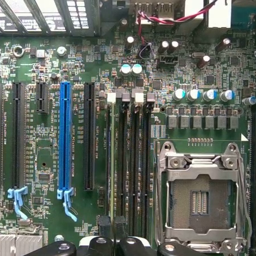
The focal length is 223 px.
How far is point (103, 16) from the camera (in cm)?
18.4
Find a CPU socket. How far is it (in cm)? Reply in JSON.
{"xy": [200, 198], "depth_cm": 19.0}
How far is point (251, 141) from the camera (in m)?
0.19
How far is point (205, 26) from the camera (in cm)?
16.6
